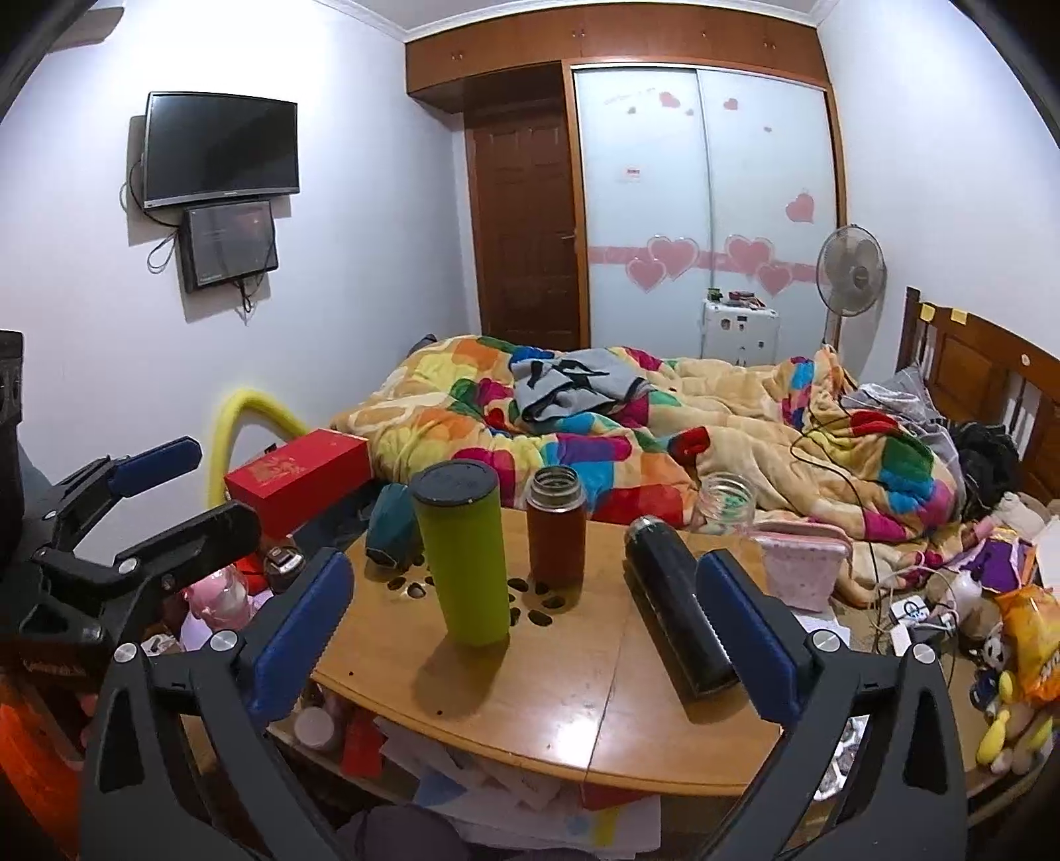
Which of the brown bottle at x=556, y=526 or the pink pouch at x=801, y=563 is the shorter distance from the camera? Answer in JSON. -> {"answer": "brown bottle"}
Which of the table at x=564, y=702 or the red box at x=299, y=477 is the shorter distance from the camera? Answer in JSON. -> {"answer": "table"}
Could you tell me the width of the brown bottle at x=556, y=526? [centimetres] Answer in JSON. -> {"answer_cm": 5.6}
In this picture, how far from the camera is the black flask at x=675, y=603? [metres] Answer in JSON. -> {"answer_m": 0.330}
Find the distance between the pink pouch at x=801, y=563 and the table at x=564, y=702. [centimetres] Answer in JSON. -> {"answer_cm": 44.1}
